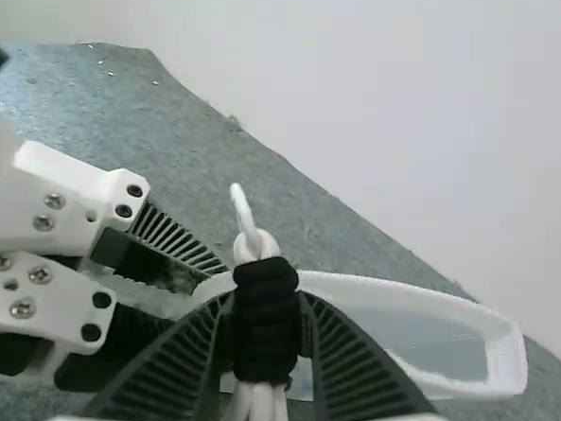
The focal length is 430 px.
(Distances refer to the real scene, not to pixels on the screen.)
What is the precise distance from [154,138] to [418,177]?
32.2 centimetres

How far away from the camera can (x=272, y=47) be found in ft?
1.902

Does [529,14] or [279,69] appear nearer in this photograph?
[529,14]

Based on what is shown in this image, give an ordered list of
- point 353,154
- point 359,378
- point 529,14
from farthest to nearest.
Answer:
point 353,154
point 529,14
point 359,378

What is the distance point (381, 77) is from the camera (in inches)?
19.83

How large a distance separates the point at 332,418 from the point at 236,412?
0.048m

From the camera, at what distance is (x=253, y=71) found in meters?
0.612

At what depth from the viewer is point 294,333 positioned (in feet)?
0.407

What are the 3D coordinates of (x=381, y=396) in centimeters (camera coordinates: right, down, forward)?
(2.0, 3.7, 8.4)

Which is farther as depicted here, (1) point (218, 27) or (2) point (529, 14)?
(1) point (218, 27)

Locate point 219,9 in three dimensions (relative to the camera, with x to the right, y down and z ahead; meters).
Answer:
(-0.087, -0.286, 0.617)

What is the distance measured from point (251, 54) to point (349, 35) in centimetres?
15.7

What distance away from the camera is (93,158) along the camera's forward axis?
451 millimetres

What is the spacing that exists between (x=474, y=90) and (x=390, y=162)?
125 mm

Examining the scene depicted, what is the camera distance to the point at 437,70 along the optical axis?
465mm

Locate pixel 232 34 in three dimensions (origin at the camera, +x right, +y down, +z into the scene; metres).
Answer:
(-0.069, -0.251, 0.615)

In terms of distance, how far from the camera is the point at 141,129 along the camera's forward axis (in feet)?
1.708

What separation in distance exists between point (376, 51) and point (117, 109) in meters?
0.321

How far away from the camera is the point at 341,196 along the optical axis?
57.4 cm

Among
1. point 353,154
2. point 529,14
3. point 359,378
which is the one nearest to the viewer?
point 359,378

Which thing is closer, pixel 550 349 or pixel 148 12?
pixel 550 349

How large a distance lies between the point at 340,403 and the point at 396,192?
1.550 ft

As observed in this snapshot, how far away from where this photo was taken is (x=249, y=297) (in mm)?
124
